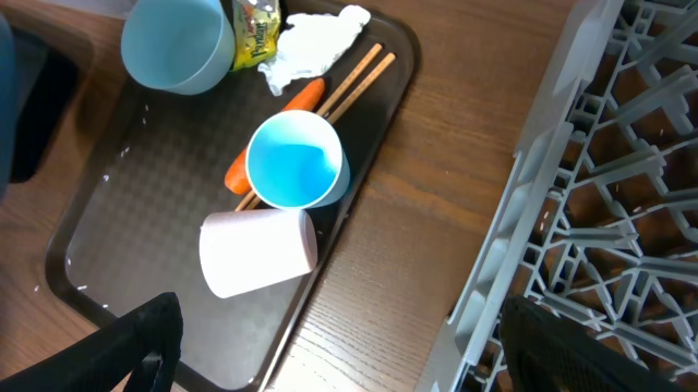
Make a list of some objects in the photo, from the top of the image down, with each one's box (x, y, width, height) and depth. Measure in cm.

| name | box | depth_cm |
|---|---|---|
| light blue cup | [121, 0, 113, 95] | 39.3 |
| yellow green snack wrapper | [232, 0, 49, 71] | 35.3 |
| white dish rack | [417, 0, 281, 392] | 28.9 |
| crumpled white tissue | [257, 5, 114, 91] | 34.3 |
| black tray | [46, 12, 374, 379] | 38.8 |
| wooden chopstick | [236, 44, 160, 167] | 35.6 |
| orange carrot | [225, 77, 100, 118] | 33.9 |
| light blue cup | [245, 110, 105, 100] | 32.9 |

